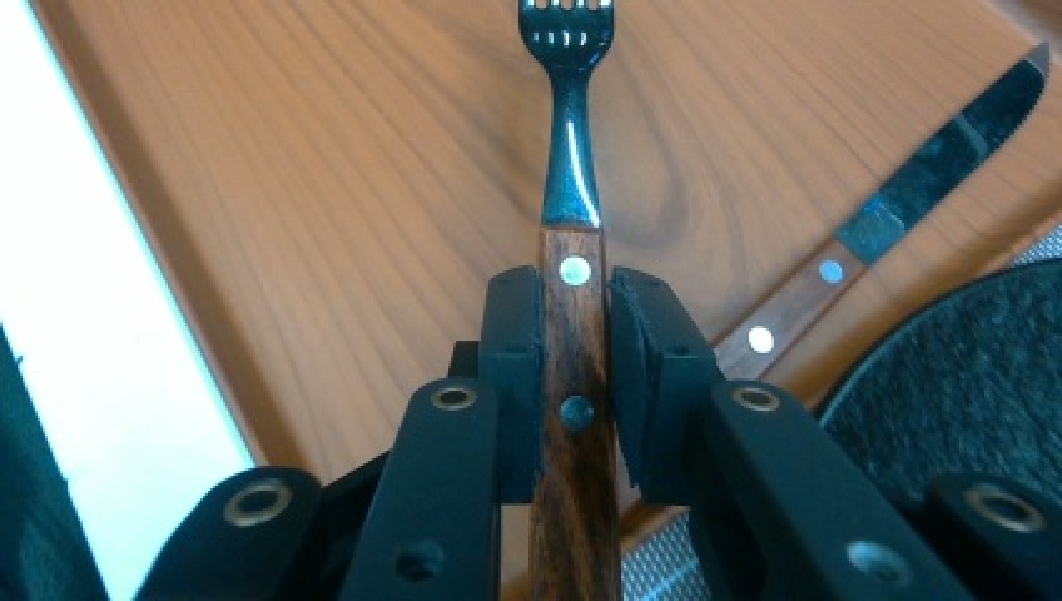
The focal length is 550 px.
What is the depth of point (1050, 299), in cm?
12.6
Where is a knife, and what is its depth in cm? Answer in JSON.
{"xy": [970, 136], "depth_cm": 15.6}
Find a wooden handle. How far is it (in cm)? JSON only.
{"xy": [750, 349], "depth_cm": 13.0}
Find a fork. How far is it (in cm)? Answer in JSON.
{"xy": [564, 31], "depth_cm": 11.3}
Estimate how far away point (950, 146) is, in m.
0.155
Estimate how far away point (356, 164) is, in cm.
15.9
